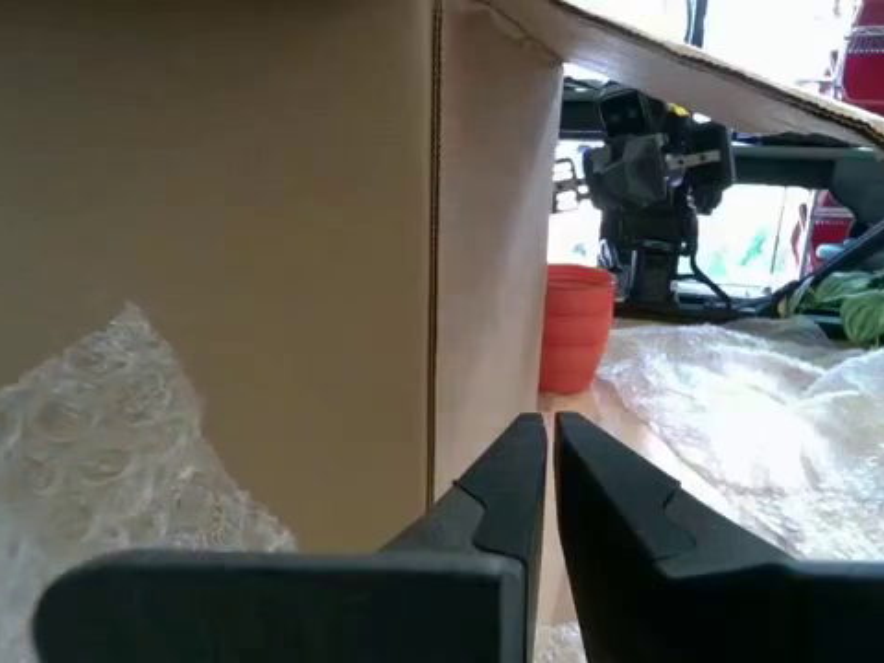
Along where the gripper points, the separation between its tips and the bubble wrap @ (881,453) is 26.4 centimetres.
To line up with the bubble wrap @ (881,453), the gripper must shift right.
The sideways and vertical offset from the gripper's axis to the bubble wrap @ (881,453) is 25.8 centimetres right and 16.2 centimetres down.
